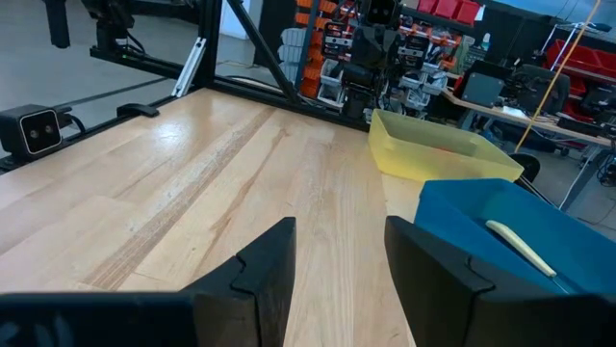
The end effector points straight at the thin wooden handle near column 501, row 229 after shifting 26.2 cm right and 17.2 cm down.
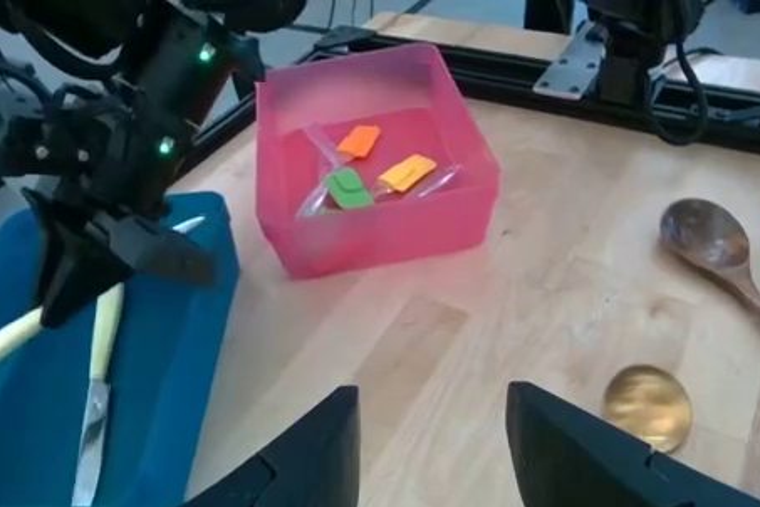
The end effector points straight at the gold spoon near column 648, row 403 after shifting 14.4 cm right and 10.1 cm down.
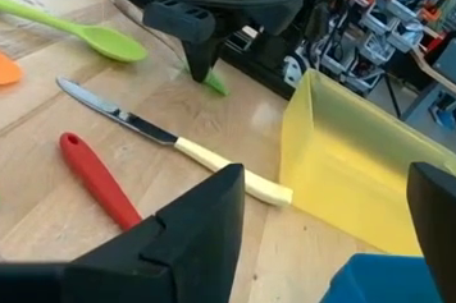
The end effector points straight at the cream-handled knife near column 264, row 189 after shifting 2.9 cm left and 13.4 cm down.
